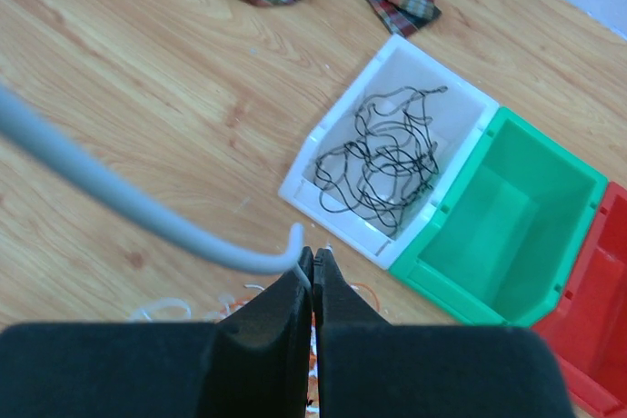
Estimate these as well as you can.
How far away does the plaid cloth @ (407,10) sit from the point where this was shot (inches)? It's roughly 18.1 in from the lens.
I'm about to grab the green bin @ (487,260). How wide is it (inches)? Maybe 4.8 in.
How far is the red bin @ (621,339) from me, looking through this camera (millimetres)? It's roughly 376 mm from the lens.
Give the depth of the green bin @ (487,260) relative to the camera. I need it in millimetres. The green bin @ (487,260) sits about 396 mm away.
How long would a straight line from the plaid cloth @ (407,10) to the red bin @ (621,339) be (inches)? Looks like 16.5 in.
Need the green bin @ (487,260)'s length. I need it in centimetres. 18.3 cm or so.
